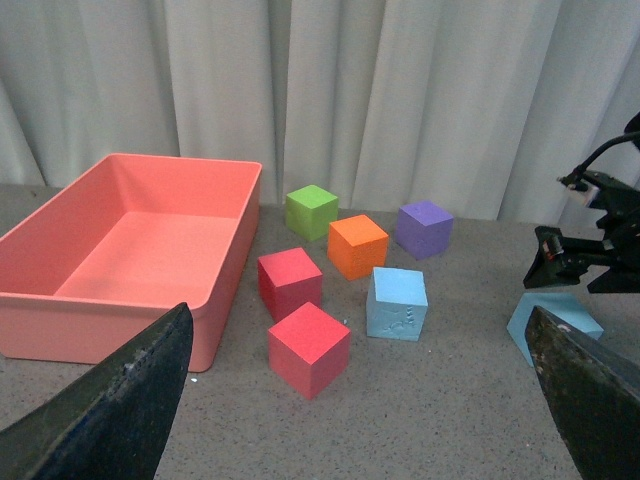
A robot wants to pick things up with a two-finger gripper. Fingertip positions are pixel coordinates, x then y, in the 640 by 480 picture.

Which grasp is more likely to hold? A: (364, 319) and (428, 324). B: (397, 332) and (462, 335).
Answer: A

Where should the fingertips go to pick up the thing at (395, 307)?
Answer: [[361, 301], [429, 309]]

